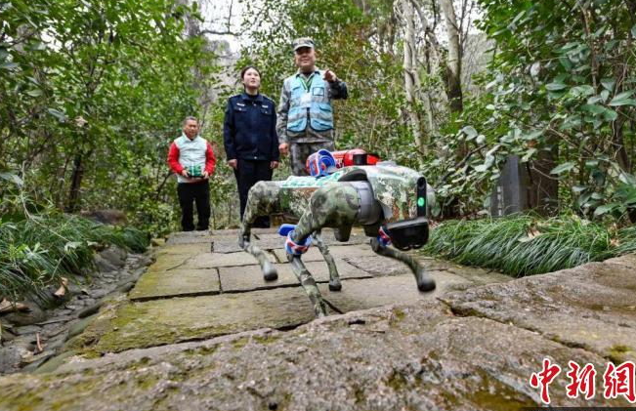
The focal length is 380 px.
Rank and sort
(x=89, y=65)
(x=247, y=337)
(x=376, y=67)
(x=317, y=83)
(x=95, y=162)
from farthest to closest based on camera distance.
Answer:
1. (x=376, y=67)
2. (x=95, y=162)
3. (x=89, y=65)
4. (x=317, y=83)
5. (x=247, y=337)

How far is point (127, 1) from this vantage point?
9.19 feet

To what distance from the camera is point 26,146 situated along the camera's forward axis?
3653mm

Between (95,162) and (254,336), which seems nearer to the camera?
(254,336)

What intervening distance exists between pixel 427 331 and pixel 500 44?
9.97 ft

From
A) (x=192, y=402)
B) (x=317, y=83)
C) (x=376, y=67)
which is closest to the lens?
(x=192, y=402)

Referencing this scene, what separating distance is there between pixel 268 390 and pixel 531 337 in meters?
0.70

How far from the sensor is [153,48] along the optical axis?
11.3 feet

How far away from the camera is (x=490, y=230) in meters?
2.81

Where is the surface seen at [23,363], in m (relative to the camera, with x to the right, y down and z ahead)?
(-1.28, 0.69, 1.65)

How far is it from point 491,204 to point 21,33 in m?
4.28

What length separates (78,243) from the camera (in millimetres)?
2398

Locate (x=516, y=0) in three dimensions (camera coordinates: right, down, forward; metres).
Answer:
(1.35, -1.40, 2.65)

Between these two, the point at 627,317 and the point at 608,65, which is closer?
the point at 627,317

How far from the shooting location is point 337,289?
80.2 inches

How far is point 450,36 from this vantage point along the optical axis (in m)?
4.69

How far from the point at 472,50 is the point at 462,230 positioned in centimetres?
943

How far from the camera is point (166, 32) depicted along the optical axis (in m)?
3.11

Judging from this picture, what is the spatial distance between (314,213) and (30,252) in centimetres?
184

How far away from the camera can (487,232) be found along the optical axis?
2.81 metres

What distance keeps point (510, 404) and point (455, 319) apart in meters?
0.39

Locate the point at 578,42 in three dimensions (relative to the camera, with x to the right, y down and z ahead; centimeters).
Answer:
(159, -99, 237)

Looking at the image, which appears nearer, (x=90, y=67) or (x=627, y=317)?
(x=627, y=317)
